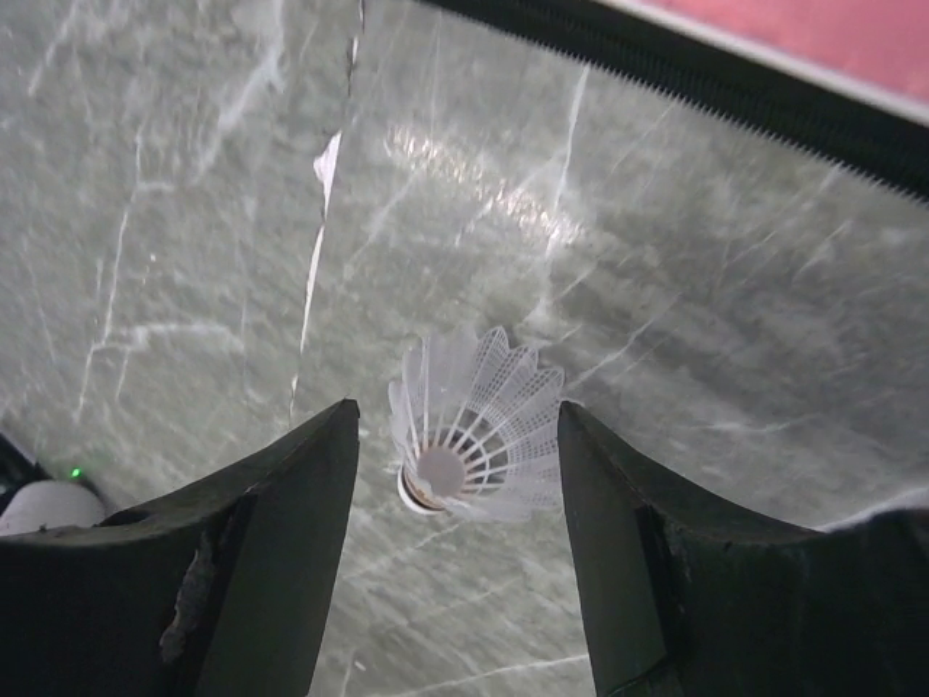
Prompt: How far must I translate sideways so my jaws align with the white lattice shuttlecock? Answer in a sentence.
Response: Taken left-right from the claw, the white lattice shuttlecock is located 5 mm to the right.

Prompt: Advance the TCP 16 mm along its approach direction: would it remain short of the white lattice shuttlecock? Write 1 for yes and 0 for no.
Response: 1

